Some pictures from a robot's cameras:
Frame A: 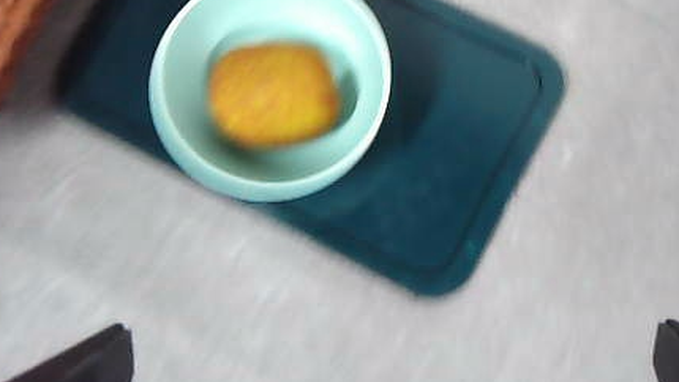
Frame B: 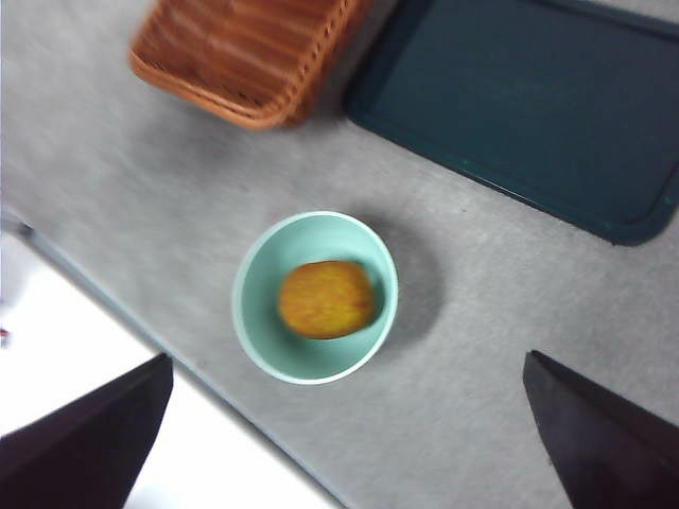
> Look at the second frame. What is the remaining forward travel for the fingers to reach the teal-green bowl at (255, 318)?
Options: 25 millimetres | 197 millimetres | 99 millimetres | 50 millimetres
197 millimetres
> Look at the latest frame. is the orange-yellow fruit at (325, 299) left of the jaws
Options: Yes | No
Yes
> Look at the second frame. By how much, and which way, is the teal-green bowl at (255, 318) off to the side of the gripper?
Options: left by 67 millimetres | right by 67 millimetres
left by 67 millimetres
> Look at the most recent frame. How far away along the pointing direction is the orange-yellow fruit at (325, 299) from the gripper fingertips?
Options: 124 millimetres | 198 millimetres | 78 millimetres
198 millimetres
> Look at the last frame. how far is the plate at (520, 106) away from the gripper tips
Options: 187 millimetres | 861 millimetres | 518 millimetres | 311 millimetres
311 millimetres
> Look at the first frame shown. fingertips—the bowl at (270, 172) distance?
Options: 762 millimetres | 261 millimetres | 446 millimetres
261 millimetres
